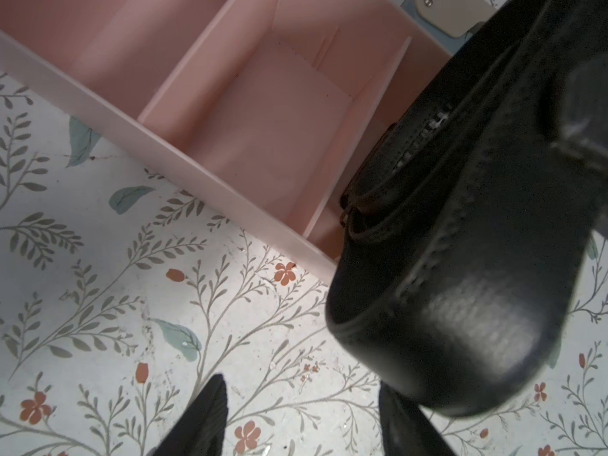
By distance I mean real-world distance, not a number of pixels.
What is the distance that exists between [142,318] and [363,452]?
15.9cm

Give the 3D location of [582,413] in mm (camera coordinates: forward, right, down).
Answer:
(247, 237, 147)

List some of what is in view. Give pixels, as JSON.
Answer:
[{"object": "coiled belt", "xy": [445, 289]}, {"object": "storage roll", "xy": [201, 183]}]

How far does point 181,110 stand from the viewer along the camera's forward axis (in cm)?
14.0

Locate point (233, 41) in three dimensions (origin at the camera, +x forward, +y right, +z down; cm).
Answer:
(15.1, -3.8, -9.3)

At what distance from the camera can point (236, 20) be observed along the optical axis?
142mm

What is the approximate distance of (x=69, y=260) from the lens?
15.0cm

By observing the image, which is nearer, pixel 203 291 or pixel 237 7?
pixel 237 7

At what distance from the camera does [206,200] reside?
161 mm

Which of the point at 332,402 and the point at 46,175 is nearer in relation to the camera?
the point at 46,175

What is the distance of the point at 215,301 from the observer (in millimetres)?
169

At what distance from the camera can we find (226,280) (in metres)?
0.172

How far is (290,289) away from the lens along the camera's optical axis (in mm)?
183

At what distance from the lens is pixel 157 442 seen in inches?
6.08

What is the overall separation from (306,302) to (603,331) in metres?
0.283

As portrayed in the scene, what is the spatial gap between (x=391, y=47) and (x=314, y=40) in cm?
4.9

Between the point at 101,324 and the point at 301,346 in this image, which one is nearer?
the point at 101,324

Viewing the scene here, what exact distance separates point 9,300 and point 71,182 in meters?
0.062
